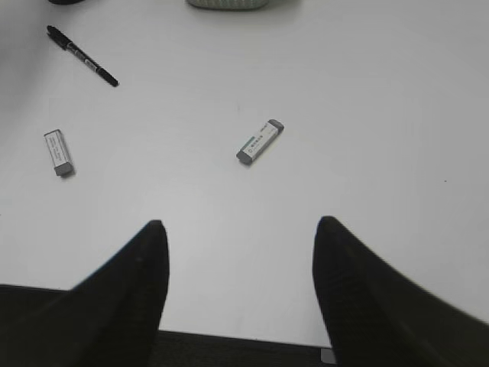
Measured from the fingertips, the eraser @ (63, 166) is 32.1 centimeters away.
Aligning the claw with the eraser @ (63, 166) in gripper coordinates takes 17.7 centimeters to the left and 8.2 centimeters down.
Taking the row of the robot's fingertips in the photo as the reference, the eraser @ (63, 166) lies above it.
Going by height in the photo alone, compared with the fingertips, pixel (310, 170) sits higher.
